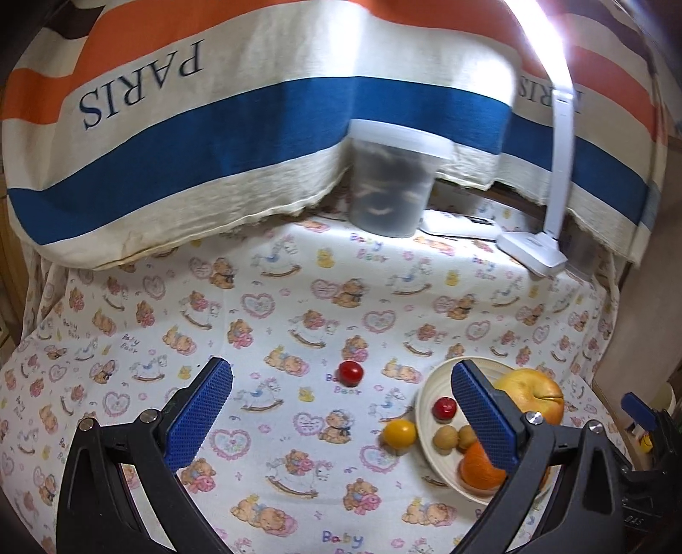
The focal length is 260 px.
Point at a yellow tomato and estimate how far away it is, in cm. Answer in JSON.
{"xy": [399, 433], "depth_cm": 19.6}
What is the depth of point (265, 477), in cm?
16.2
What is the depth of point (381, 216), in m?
0.243
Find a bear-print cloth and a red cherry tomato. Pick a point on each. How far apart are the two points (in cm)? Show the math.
Bear-print cloth: pixel (290, 470), depth ~ 17.2 cm
Red cherry tomato: pixel (351, 372), depth ~ 26.2 cm
Offset across the image ~ 8.1 cm
Depth offset = 26.2 - 17.2 = 9.0 cm
Total distance = sqrt(offset across the image**2 + depth offset**2) = sqrt(8.1**2 + 9.0**2) = 12.1 cm
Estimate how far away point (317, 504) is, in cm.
14.9
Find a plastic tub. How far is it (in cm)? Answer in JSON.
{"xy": [396, 160], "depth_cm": 20.8}
